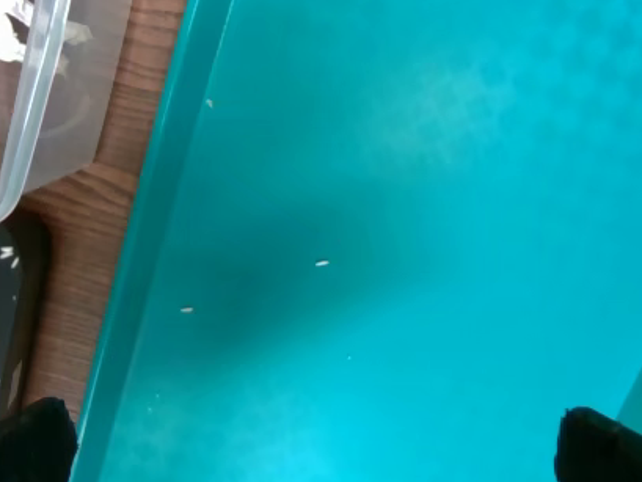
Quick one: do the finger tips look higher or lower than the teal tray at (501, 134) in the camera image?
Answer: lower
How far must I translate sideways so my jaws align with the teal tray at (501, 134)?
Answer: right: 9.2 cm
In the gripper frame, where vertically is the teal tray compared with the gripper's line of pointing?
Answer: up: 1.1 cm
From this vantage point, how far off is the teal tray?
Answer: about 25.2 cm
